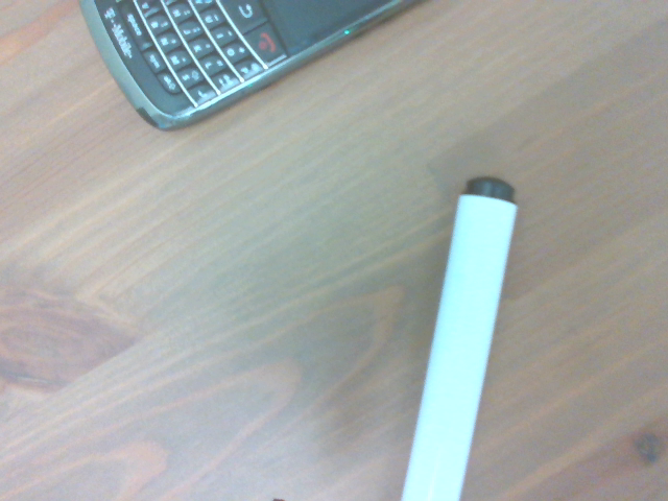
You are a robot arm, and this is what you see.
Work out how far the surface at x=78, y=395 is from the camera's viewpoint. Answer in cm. 21.3 centimeters.
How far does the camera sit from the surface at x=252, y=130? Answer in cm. 21.1 centimeters.
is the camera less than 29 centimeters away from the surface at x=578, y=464 Yes.
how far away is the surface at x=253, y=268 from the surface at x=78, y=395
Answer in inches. 2.8 inches.
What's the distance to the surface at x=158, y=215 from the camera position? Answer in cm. 21.3 centimeters.
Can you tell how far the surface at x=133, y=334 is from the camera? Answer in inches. 8.4 inches.
